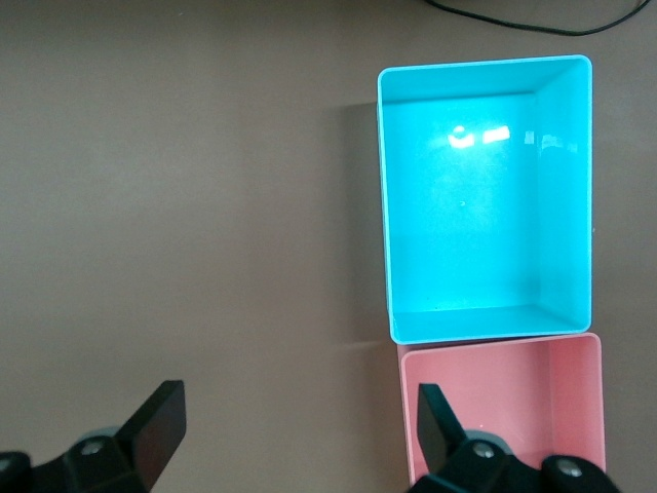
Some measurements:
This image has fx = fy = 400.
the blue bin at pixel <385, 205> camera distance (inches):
19
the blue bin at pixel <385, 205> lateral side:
right
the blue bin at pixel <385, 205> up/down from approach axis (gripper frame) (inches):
3 up
